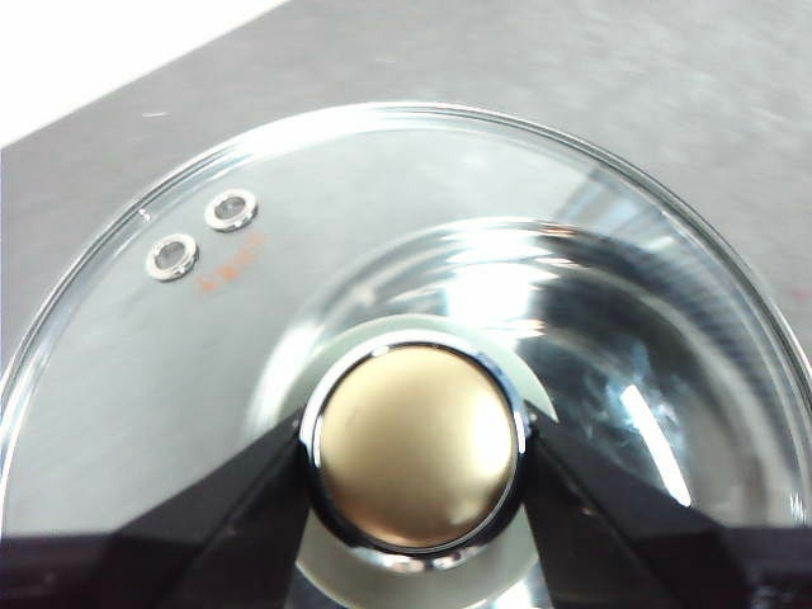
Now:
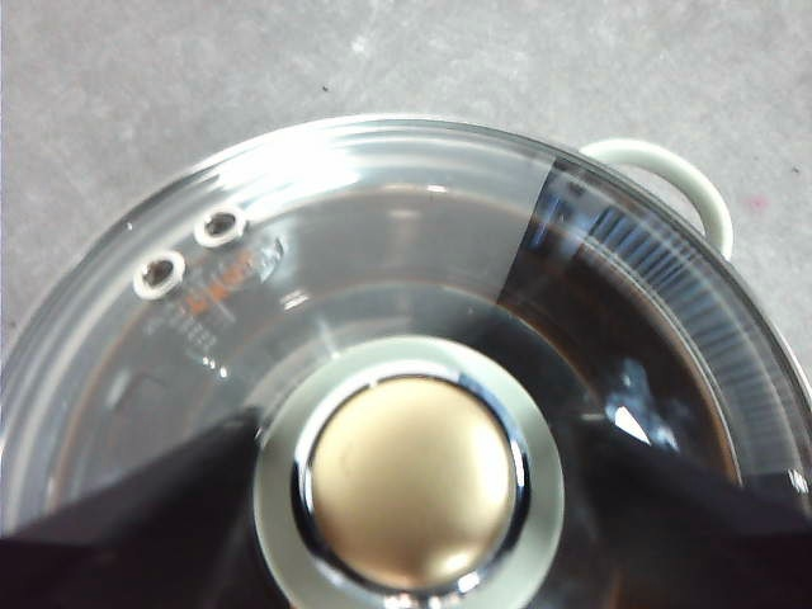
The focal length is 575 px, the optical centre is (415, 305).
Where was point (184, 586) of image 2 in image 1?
on the gripper
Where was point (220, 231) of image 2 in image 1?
moved
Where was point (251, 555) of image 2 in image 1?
moved
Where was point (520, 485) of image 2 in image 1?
moved
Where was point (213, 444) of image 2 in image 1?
on the gripper
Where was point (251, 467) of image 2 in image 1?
on the gripper
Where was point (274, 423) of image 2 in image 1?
moved
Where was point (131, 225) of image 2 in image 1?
moved
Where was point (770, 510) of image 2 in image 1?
on the gripper
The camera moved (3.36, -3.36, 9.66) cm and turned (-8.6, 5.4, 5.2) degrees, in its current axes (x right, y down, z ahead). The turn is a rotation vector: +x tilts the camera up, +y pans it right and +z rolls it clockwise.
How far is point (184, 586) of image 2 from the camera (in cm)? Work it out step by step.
Match in image 1: it moves with the camera, so can't triangulate
Depth by eye ≈ 9.7 cm
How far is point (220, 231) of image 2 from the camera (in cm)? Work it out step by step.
Match in image 1: it moved, so can't triangulate
Depth by eye ≈ 18.7 cm
